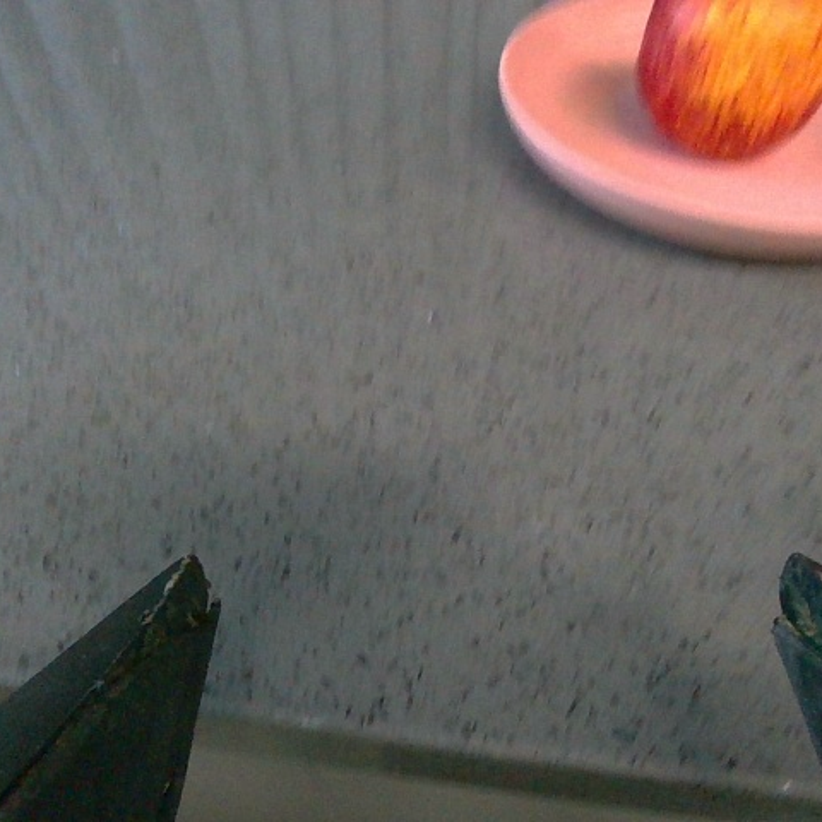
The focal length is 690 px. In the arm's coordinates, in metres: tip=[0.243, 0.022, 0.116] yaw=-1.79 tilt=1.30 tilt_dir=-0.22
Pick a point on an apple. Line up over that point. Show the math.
Apple: at (733, 72)
Going straight down, the gripper lands at: (454, 739)
Offset right in the picture ~ 0.103 m
Offset up in the picture ~ 0.202 m
Picture right, in the arm's axes = (cos(yaw), sin(yaw)) = (cos(-1.79), sin(-1.79)) = (-0.217, -0.976)
Picture up, in the arm's axes = (-sin(yaw), cos(yaw)) = (0.976, -0.217)
Move = offset right * picture right + offset up * picture up = 0.103 * (-0.217, -0.976) + 0.202 * (0.976, -0.217) = (0.175, -0.144) m
New position = tip + move = (0.243, 0.022) + (0.175, -0.144) = (0.418, -0.122) m
Distance to move = sqrt(0.175**2 + (-0.144)**2) = 0.227 m
Lined up before moving (within 0.02 m)? 0.227 >= 0.02, so no
